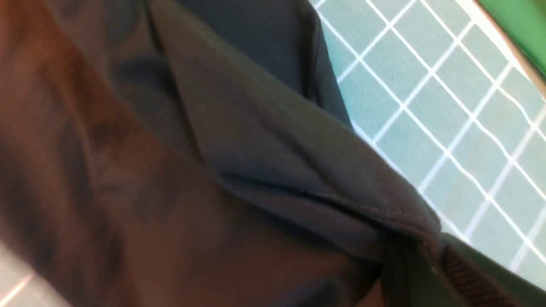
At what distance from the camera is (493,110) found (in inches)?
12.59

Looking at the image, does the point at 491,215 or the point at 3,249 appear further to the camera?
the point at 491,215

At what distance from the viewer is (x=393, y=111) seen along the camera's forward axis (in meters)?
0.290

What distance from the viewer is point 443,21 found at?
1.041 ft

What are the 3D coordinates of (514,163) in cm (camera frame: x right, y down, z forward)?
(19.1, 0.3, 31.8)

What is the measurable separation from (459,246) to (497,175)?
0.820ft

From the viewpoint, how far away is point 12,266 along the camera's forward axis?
0.205 metres

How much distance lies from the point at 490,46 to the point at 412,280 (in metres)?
0.309

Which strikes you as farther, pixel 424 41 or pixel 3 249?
pixel 424 41

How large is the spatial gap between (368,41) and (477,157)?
12.6 cm

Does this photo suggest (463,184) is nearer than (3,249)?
No

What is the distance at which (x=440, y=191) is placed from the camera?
0.963 ft

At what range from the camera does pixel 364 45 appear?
28.9cm

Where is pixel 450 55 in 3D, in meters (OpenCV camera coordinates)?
(0.137, -0.085, 0.314)

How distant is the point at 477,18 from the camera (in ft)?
1.071

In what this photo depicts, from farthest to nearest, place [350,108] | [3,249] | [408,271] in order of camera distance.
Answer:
1. [350,108]
2. [3,249]
3. [408,271]

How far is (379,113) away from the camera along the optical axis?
286 mm

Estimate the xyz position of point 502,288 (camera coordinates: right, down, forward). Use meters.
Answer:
(0.043, 0.025, 0.076)

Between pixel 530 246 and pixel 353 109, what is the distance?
0.603ft

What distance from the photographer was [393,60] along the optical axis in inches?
11.62

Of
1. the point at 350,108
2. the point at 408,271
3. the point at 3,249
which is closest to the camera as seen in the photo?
the point at 408,271

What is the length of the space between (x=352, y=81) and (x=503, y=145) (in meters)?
0.142

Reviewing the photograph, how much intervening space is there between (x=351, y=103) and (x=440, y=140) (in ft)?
0.259
